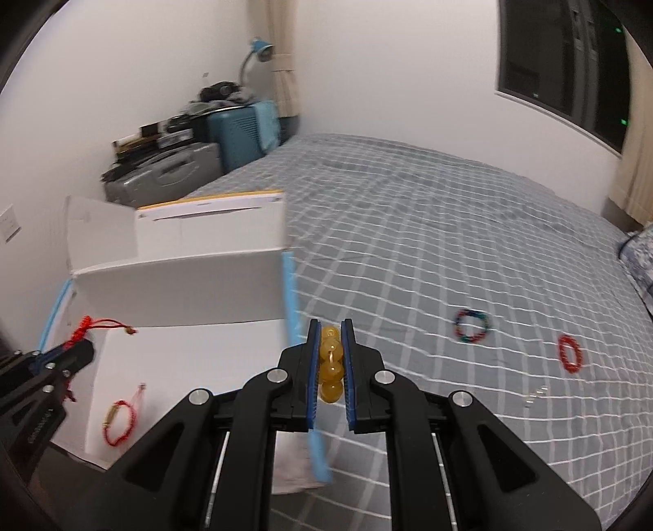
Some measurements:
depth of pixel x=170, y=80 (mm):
670
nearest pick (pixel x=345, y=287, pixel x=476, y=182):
pixel x=345, y=287
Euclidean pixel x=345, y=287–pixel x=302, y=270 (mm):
83
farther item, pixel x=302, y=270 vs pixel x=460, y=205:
pixel x=460, y=205
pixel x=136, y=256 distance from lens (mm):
424
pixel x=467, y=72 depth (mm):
734
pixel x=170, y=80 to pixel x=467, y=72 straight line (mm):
1280
